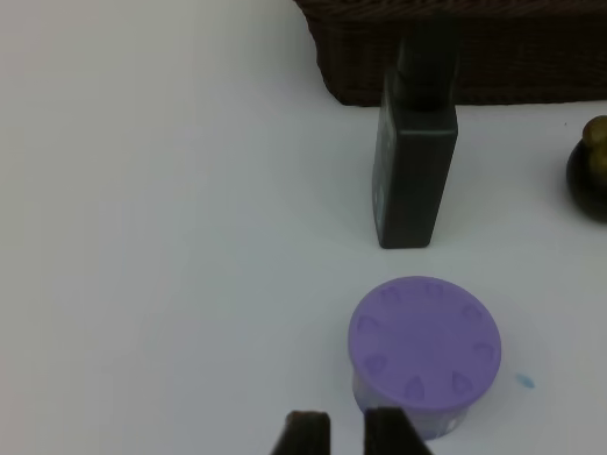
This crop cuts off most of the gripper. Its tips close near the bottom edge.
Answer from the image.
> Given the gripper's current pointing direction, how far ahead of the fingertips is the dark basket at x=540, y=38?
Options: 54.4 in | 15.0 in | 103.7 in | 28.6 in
15.0 in
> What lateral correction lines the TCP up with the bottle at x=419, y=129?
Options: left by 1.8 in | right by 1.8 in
right by 1.8 in
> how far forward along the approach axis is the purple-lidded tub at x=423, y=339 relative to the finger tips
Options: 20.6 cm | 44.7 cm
20.6 cm
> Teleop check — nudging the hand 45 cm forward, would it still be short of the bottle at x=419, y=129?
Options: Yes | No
No
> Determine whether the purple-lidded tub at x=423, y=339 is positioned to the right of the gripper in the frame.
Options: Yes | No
Yes
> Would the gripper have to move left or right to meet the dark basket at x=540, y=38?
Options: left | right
right
